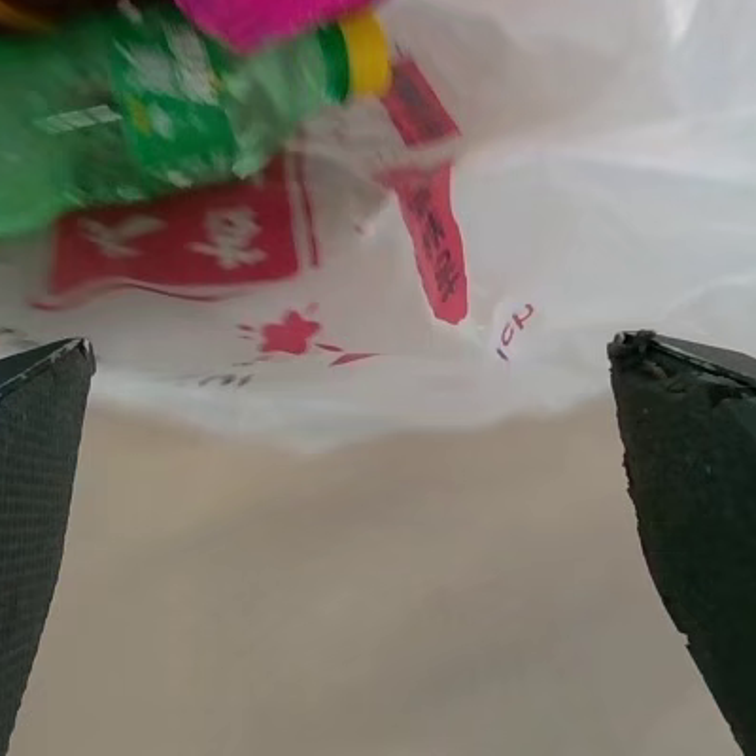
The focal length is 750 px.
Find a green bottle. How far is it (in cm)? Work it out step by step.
Pixel: (114, 108)
Opposite edges: (117, 11), (162, 195)
Size in pixels = sqrt((162 - 117)^2 + (195 - 11)^2) = 189 px
Actual size: about 4.5 cm
Distance = focal length * actual size / size in pixels = 750 * 4.5 / 189 = 17.9 cm
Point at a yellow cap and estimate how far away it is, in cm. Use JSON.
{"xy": [367, 46], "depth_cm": 18.6}
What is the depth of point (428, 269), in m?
0.207
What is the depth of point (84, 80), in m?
0.175
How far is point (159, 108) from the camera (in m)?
0.175
